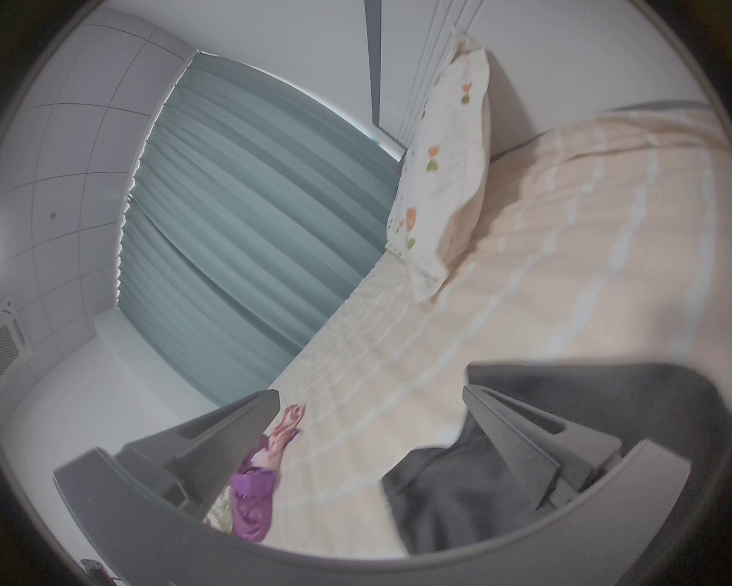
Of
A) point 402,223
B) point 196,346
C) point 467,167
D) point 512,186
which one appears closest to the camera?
point 467,167

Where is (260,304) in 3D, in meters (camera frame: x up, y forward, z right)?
(-0.087, 1.450, -0.825)

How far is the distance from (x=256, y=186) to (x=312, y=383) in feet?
4.30

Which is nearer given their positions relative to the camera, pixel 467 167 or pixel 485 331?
pixel 485 331

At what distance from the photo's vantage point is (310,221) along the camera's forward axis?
4.043 feet

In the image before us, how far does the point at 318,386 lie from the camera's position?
1.500ft

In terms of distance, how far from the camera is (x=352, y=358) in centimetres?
40.2

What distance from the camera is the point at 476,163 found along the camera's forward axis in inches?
8.69

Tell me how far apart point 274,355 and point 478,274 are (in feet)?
5.51

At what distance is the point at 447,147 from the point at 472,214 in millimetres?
110

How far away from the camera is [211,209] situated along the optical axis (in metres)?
1.20

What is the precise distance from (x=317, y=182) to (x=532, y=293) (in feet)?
4.30

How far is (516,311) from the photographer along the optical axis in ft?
0.49

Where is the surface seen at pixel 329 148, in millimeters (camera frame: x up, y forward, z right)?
(917, 1072, -228)

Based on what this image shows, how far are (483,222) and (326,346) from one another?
0.60 meters

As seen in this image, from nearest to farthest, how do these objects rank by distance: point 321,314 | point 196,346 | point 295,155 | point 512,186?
point 512,186, point 295,155, point 321,314, point 196,346

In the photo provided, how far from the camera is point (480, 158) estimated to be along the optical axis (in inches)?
8.46

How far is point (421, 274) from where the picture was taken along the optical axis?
326mm

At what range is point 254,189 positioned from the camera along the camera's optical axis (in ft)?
3.79

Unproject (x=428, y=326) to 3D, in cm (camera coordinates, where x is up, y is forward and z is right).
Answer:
(-4.4, 25.3, 8.3)

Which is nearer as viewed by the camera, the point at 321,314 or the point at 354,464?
the point at 354,464

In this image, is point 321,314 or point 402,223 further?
point 321,314

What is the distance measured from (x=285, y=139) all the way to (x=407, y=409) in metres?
1.52
